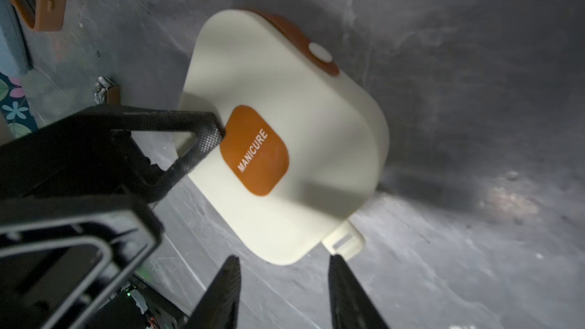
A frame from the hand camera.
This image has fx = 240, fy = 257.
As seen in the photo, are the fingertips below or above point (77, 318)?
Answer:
above
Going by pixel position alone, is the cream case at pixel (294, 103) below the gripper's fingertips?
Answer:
no
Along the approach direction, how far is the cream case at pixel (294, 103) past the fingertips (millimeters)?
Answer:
35
